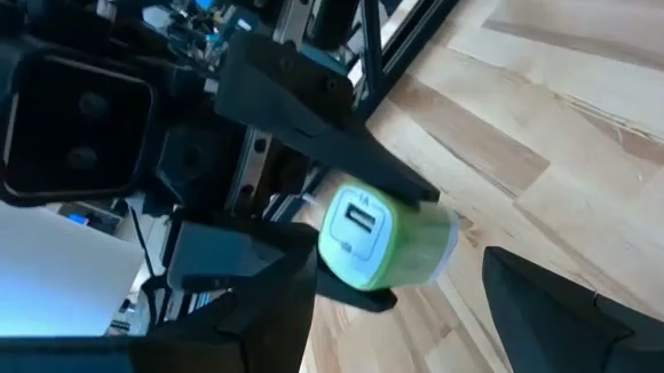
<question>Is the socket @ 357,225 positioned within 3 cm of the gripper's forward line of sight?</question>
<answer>Yep</answer>
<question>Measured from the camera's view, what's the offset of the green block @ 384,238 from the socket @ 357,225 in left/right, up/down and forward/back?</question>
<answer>0.7 cm to the right; 0.3 cm down; 0.6 cm back</answer>
